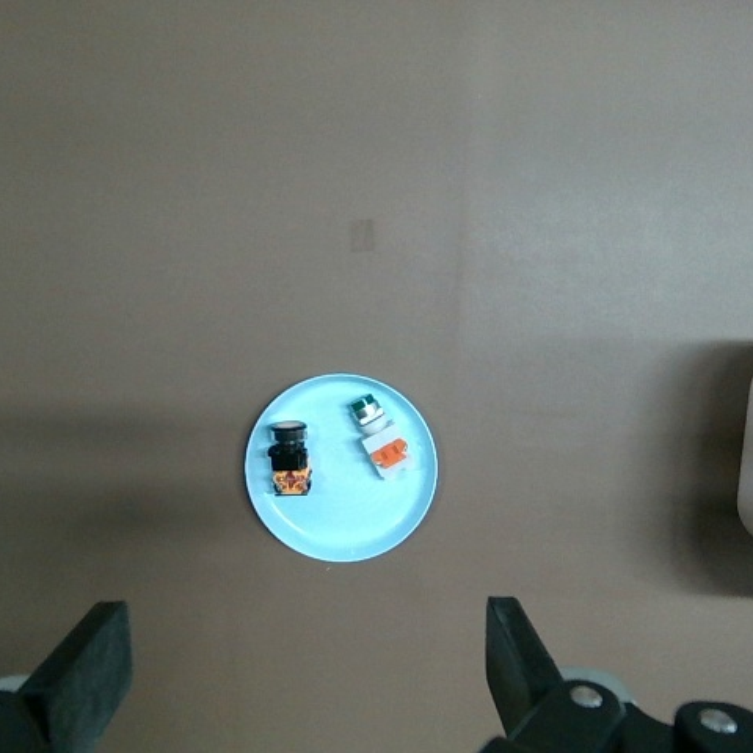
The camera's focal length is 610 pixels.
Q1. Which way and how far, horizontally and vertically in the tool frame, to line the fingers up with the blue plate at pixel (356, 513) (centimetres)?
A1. right: 1.5 centimetres; down: 10.3 centimetres

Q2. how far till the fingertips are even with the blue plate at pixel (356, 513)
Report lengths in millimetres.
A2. 423 millimetres

